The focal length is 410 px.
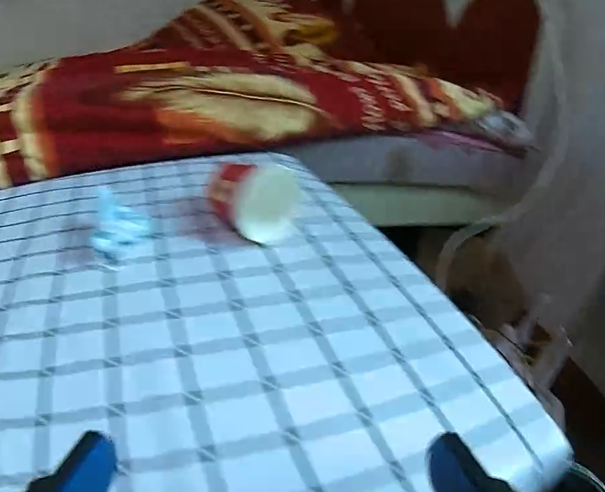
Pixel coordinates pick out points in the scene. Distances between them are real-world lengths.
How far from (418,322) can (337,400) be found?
0.105 meters

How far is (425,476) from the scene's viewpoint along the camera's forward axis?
18.2 centimetres

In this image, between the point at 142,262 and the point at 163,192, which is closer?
the point at 142,262

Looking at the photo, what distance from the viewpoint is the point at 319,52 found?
1289 mm

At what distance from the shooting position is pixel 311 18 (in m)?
1.346

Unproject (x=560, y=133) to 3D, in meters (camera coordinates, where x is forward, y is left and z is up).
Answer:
(0.872, -0.664, 0.322)

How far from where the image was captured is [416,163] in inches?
31.30

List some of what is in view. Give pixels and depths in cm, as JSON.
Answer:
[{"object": "red paper cup", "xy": [256, 201], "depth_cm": 34.9}, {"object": "bed", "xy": [160, 95], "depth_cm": 56.2}, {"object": "checked tablecloth", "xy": [212, 375], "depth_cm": 22.8}, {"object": "small crumpled wrapper", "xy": [115, 229], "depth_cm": 32.0}]

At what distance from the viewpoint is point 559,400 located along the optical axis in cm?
84.6

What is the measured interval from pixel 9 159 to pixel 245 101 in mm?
361

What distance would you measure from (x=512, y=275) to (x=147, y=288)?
0.899m

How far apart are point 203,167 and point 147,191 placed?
0.327ft

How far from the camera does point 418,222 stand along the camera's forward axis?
90.9cm

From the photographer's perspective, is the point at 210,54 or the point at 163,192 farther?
the point at 210,54

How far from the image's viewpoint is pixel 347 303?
30.5 centimetres

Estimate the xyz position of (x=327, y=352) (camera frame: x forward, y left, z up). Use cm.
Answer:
(25.7, -1.7, -6.9)

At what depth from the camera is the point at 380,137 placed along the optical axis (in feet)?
2.385

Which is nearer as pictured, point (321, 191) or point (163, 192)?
point (163, 192)
